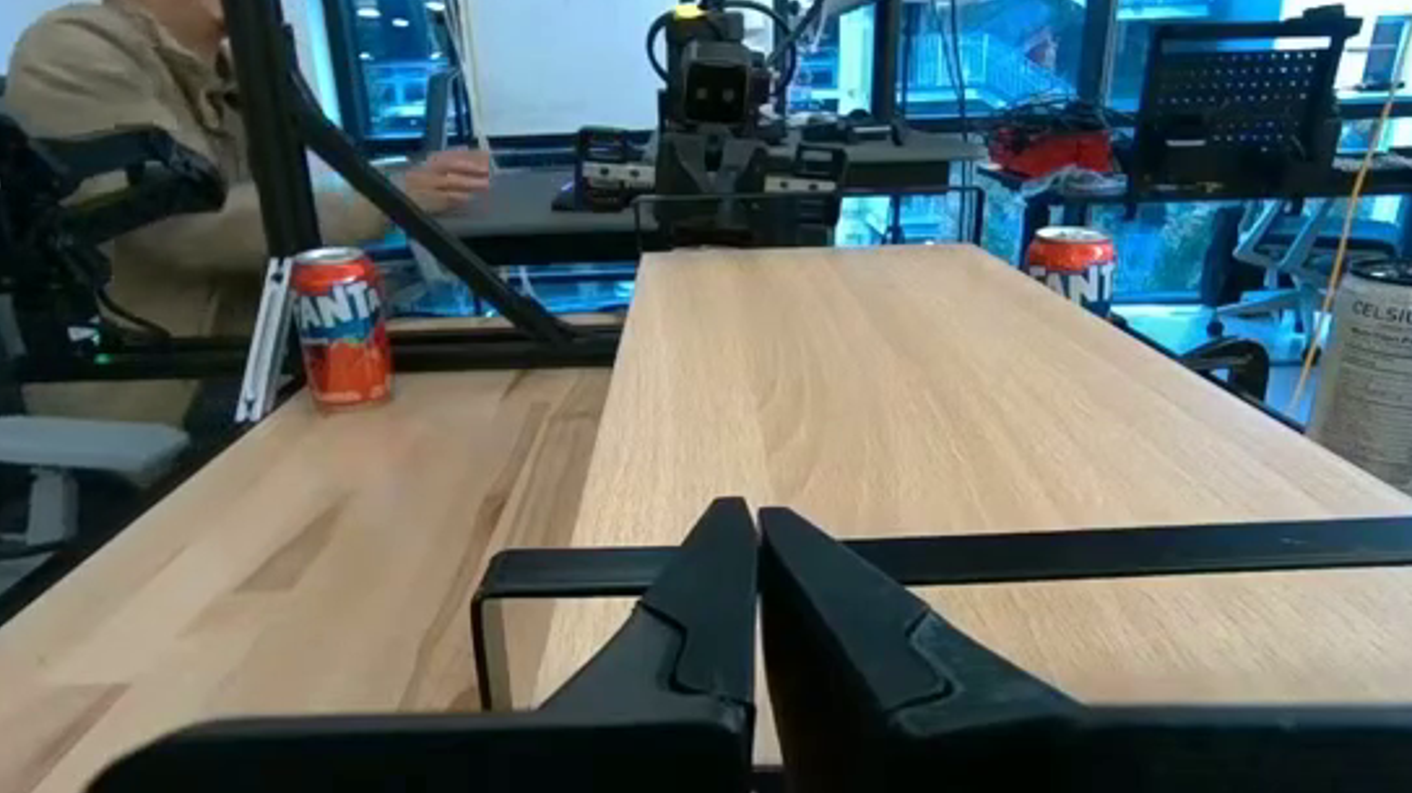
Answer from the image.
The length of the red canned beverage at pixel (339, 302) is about 0.129 metres.
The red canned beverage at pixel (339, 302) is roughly 0.064 metres across.
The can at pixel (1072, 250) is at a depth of 0.654 metres.
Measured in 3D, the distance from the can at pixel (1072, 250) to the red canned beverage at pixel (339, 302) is 0.581 metres.
